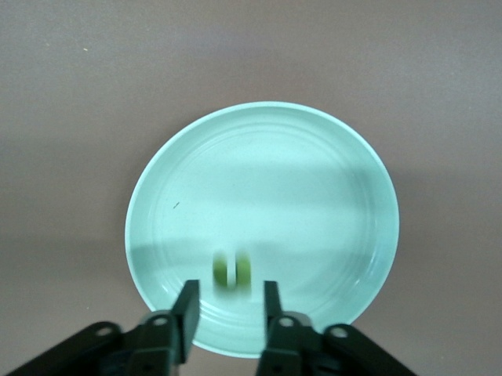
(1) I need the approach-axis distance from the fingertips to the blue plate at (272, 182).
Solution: ~72mm.
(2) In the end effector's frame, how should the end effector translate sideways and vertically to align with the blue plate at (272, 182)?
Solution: Right by 26mm, up by 57mm.
